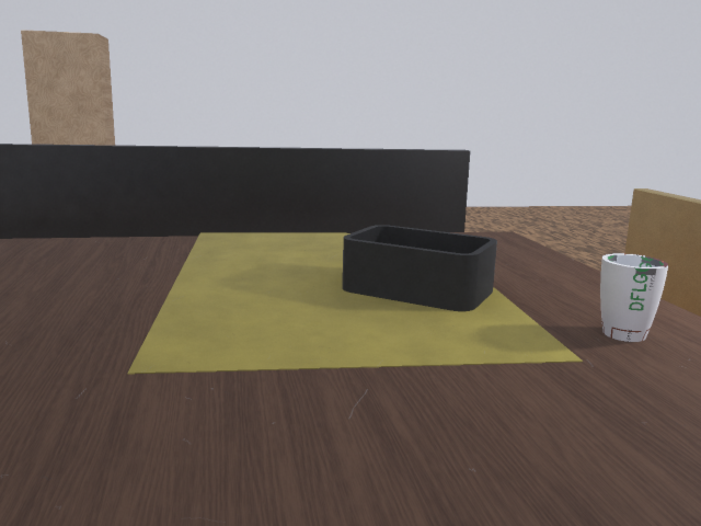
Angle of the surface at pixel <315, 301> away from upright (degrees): 90
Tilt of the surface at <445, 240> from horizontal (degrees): 90
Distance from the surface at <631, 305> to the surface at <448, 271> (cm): 15.6
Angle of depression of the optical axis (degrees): 14
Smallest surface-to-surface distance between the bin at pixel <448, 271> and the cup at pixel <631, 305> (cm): 10.5
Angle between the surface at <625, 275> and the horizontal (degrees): 88
